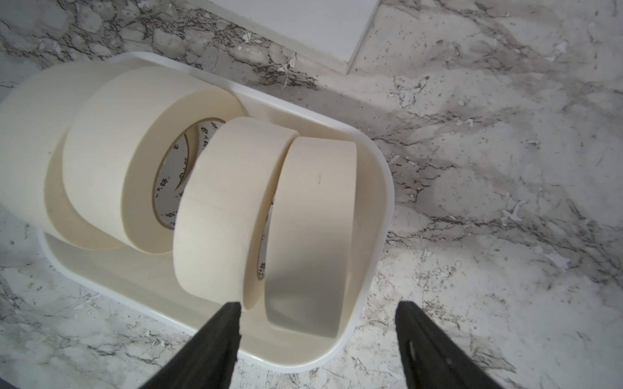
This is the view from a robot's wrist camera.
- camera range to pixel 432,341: 7.4 centimetres.
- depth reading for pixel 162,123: 10.9 centimetres.
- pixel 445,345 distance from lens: 7.3 centimetres.
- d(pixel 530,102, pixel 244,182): 27.6 centimetres.
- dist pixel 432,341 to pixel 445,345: 0.4 centimetres.
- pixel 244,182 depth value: 10.3 centimetres.
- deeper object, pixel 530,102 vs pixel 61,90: Pixel 530,102.
